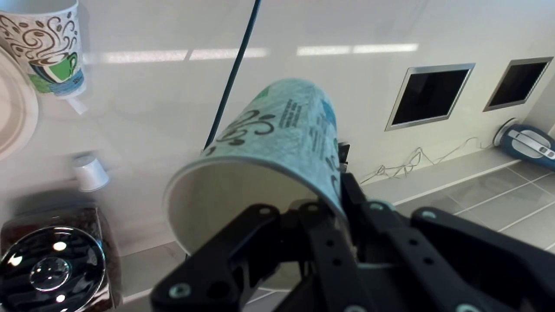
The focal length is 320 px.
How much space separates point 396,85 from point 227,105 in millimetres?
458

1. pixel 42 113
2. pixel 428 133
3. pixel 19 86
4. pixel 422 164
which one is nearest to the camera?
pixel 19 86

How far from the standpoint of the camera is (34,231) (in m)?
0.462

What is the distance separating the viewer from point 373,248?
11.9 centimetres

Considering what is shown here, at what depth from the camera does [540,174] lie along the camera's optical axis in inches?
52.50

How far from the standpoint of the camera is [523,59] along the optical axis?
3.436ft

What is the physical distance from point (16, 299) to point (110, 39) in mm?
381

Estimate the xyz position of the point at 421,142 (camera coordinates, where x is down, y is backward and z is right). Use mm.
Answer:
(-52, -1041, 462)

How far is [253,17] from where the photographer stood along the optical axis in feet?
1.555

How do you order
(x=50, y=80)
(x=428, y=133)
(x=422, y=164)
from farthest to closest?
(x=422, y=164) → (x=428, y=133) → (x=50, y=80)

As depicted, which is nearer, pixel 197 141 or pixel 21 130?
pixel 21 130

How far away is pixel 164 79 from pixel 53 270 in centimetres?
32.6

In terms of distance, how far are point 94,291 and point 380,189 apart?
2.772 ft

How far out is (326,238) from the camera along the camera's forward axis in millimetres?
100

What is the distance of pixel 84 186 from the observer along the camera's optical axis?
1.744ft

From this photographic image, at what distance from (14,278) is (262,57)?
50.5cm

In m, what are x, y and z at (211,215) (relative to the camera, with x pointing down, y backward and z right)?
(0.031, -0.175, -0.038)

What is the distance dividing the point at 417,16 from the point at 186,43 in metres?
0.523

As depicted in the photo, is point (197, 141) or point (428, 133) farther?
point (428, 133)

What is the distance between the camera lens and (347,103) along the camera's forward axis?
0.767 metres

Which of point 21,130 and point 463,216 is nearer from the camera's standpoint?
point 21,130

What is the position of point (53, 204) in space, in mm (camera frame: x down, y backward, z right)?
(81, -556, -396)

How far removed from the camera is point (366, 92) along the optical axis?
777 millimetres
